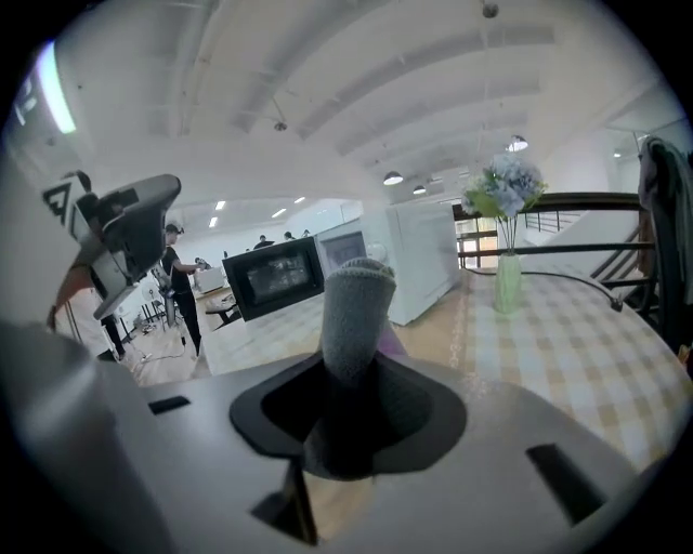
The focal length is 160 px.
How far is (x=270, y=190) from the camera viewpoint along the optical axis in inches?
122.05

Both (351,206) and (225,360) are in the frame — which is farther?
(351,206)

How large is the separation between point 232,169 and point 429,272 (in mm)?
3680

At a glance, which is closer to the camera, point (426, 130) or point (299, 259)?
point (299, 259)

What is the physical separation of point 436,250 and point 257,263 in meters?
0.580

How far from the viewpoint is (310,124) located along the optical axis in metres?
2.868

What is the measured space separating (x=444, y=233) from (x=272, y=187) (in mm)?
3749

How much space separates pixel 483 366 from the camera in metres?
0.179

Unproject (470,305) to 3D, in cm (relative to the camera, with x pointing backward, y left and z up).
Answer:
(-34.0, -30.1, -8.5)

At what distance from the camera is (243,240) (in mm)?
5601

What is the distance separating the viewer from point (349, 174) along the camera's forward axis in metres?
4.823

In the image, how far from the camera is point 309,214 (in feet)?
21.302

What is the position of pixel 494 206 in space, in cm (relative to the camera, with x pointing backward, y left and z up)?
(-20.1, -23.8, 10.6)

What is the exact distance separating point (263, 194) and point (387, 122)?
3.389 meters

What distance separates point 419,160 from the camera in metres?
4.854

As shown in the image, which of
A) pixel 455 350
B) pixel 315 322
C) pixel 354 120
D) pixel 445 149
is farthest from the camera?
pixel 445 149

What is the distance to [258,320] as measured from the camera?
0.541m
